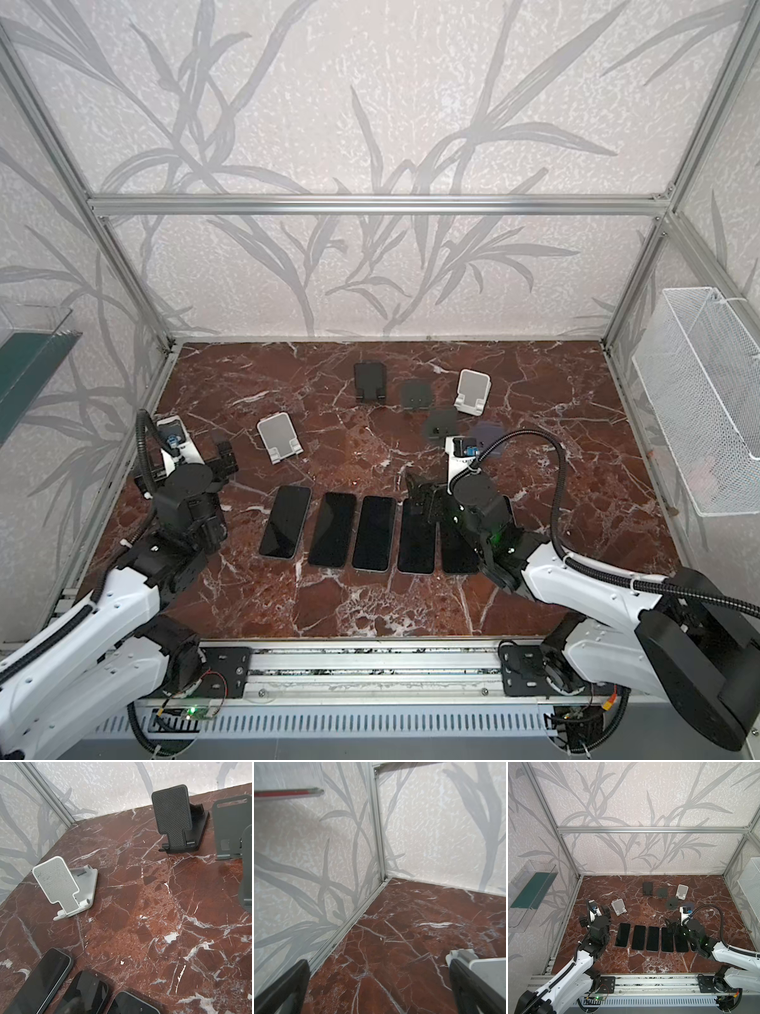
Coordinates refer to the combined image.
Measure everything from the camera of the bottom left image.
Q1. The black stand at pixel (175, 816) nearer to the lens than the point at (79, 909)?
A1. Yes.

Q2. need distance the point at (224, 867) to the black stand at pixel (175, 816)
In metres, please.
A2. About 0.118 m.

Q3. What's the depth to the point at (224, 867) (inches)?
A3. About 11.1 in.

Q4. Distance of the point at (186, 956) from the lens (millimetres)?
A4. About 230 mm.

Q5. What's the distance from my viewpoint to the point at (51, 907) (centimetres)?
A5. About 48.4 cm.

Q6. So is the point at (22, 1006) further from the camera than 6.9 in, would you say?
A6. Yes.

